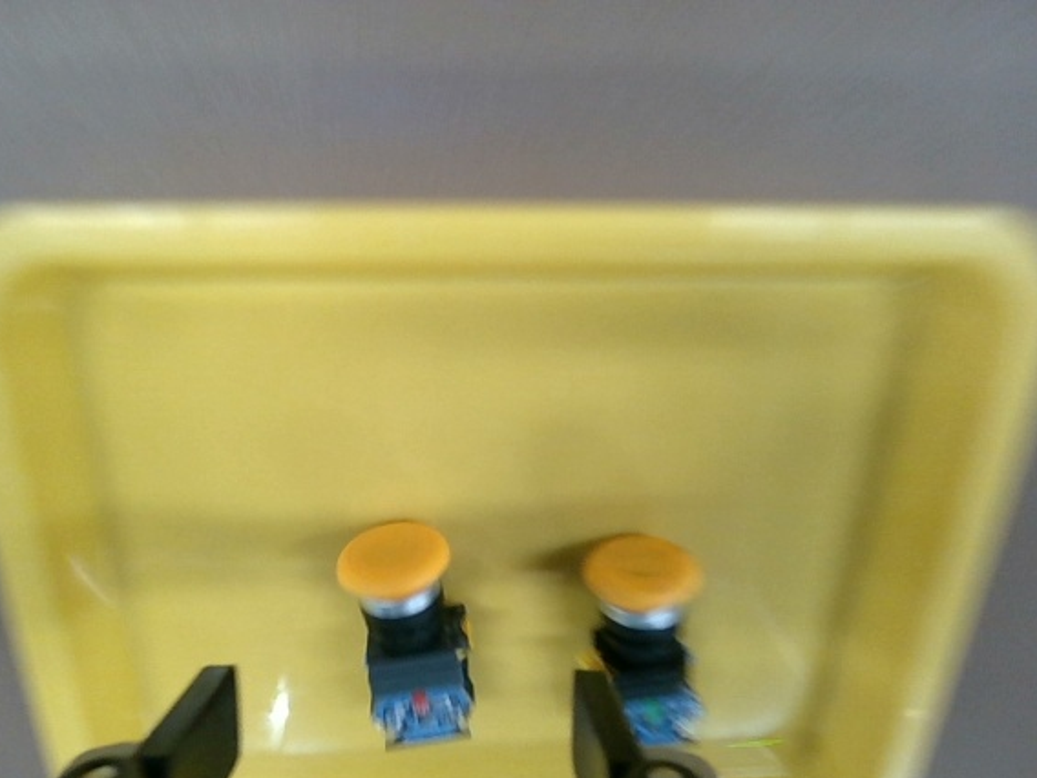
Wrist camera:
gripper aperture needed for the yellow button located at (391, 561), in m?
0.039 m.

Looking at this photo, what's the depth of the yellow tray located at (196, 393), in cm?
23.5 cm.

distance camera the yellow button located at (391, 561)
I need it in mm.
238 mm.

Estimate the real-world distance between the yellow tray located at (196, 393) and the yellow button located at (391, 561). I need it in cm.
8.6 cm.

